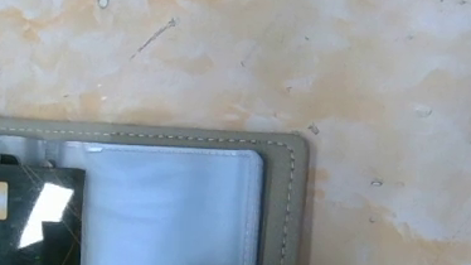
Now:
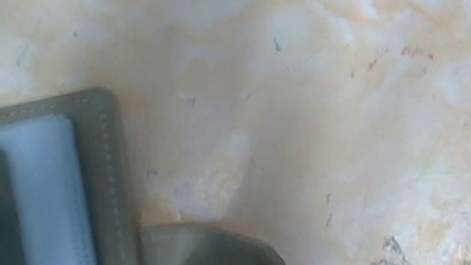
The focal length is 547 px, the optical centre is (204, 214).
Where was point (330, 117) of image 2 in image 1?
out of view
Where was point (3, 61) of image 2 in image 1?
[227, 61]
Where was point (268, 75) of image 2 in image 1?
out of view
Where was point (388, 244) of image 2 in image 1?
out of view
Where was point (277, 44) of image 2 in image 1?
out of view
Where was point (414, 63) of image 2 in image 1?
out of view
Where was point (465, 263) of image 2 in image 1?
out of view
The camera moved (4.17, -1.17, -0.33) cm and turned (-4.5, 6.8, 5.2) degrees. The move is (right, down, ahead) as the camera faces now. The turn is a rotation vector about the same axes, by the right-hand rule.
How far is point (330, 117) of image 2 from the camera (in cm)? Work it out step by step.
Same point in image 1: out of view, so can't triangulate
Depth ≈ 14.2 cm
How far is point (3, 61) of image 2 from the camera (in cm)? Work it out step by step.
Same point in image 1: (227, 61)
Lens distortion: small
Corrected for the turn = (227, 61) rotated by (4.5, -6.8, -5.2) degrees = (145, 14)
Parallax in x = 145 - 3 = 142 px
Pixels from centre = 145 - 204 = -59 px
Depth = (focal length × move right - pixels from centre × move ahead) / parallax = (547 × 4.17 - (-59) × (-0.33)) / 142 = (2280.99 - 19.47) / 142 = 2261.52 / 142 = 15.9 cm
